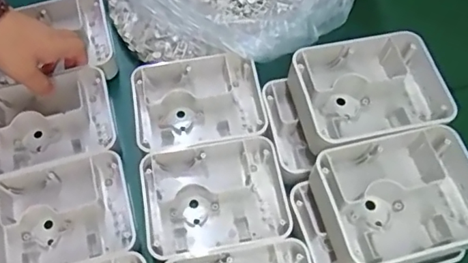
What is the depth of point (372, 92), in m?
0.459
